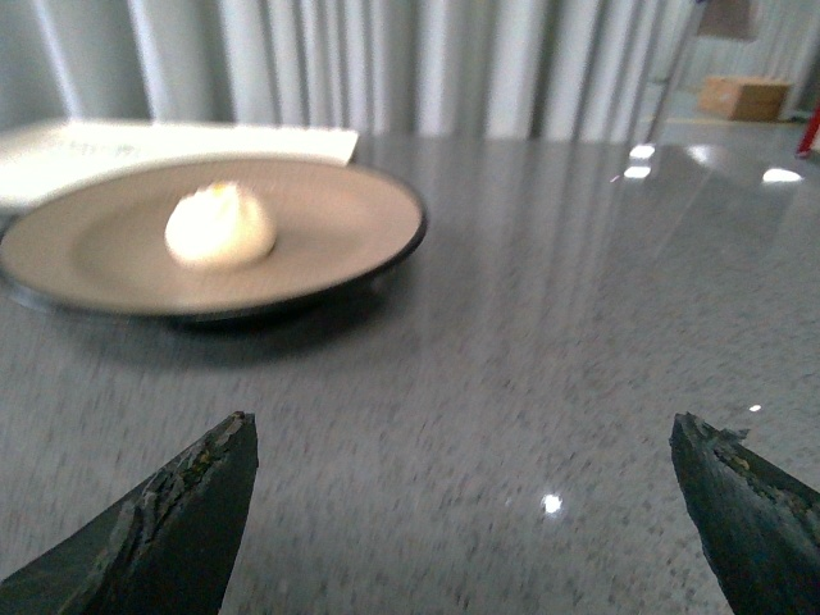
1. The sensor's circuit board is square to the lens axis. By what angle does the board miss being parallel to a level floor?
59°
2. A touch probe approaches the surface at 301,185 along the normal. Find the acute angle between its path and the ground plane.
56°
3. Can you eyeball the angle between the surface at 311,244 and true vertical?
86°
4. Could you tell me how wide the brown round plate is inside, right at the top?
8 in
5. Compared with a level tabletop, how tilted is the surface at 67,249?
36°
